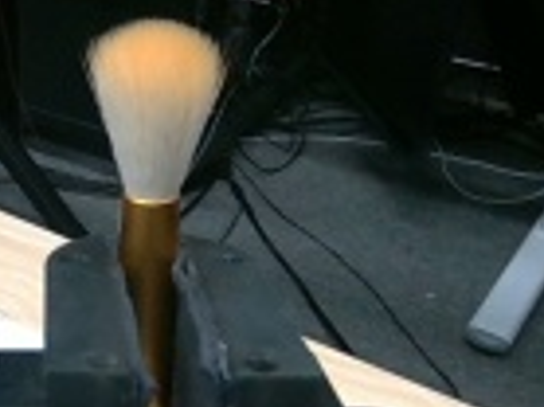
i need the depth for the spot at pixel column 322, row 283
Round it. 1.6 m
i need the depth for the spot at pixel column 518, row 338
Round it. 1.5 m
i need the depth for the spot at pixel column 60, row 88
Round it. 1.7 m
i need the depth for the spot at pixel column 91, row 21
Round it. 1.6 m
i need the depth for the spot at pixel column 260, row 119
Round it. 2.0 m
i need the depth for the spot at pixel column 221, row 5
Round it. 1.9 m
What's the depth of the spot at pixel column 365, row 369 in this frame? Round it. 0.5 m
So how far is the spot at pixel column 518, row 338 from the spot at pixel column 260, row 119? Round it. 0.7 m
